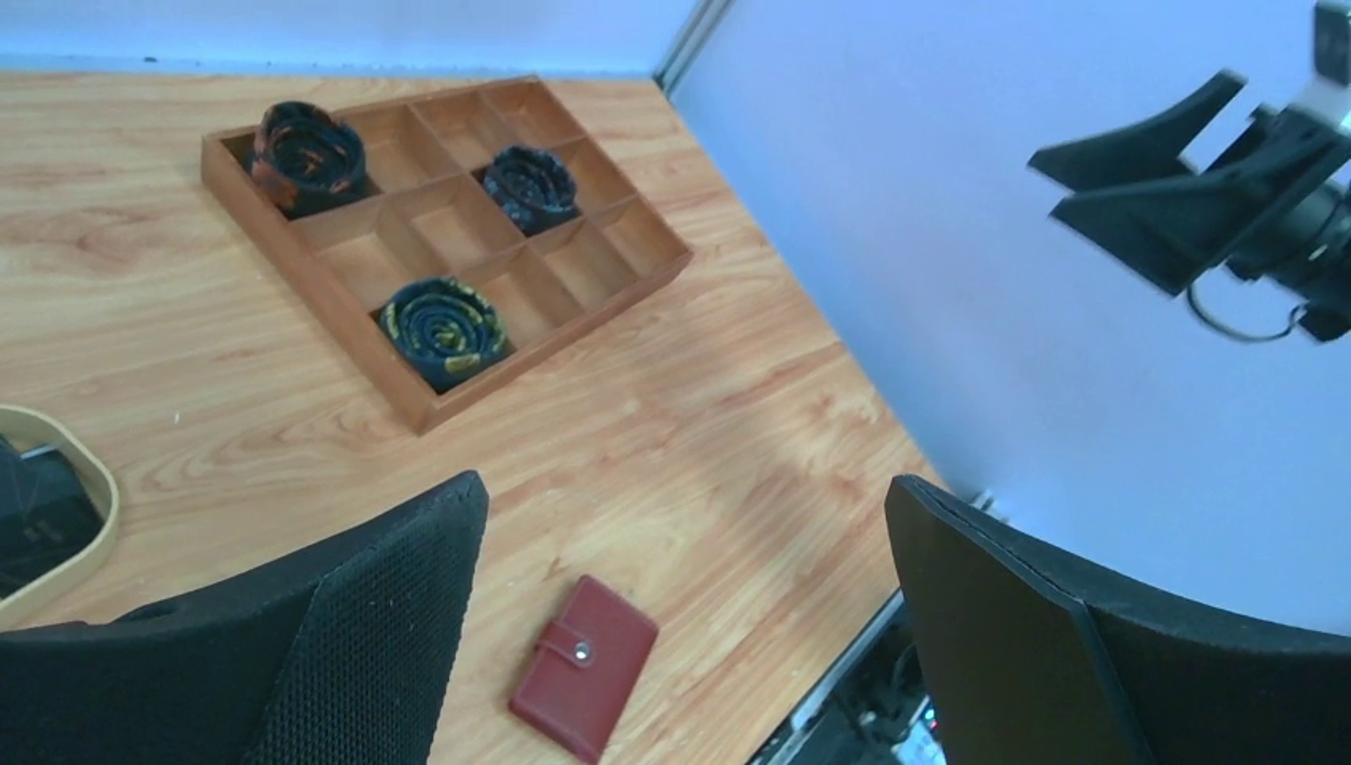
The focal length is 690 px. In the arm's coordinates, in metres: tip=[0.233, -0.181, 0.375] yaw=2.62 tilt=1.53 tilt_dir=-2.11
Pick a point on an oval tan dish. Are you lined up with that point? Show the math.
Oval tan dish: at (31, 429)
Spot straight below the gripper: (368, 743)
Error right in the picture ≈ -0.216 m
Error up in the picture ≈ 0.121 m
Picture right, in the arm's axes = (cos(yaw), sin(yaw)) = (cos(2.62), sin(2.62)) = (-0.867, 0.498)
Picture up, in the arm's axes = (-sin(yaw), cos(yaw)) = (-0.498, -0.867)
Move = error right * picture right + error up * picture up = -0.216 * (-0.867, 0.498) + 0.121 * (-0.498, -0.867) = (0.127, -0.212) m
New position = tip + move = (0.233, -0.181) + (0.127, -0.212) = (0.360, -0.393) m
Distance to move = sqrt(0.127^2 + (-0.212)^2) = 0.247 m
Lined up (within 0.02 m)? 0.247 >= 0.02, so no
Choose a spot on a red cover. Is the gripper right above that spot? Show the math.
Red cover: at (593, 646)
Spot straight below the gripper: (368, 743)
Error right in the picture ≈ 0.126 m
Error up in the picture ≈ 0.074 m
Picture right, in the arm's axes = (cos(yaw), sin(yaw)) = (cos(2.62), sin(2.62)) = (-0.867, 0.498)
Picture up, in the arm's axes = (-sin(yaw), cos(yaw)) = (-0.498, -0.867)
Move = error right * picture right + error up * picture up = 0.126 * (-0.867, 0.498) + 0.074 * (-0.498, -0.867) = (-0.146, -0.001) m
New position = tip + move = (0.233, -0.181) + (-0.146, -0.001) = (0.087, -0.182) m
Distance to move = sqrt((-0.146)^2 + (-0.001)^2) = 0.146 m
Lined up (within 0.02 m)? 0.146 >= 0.02, so no
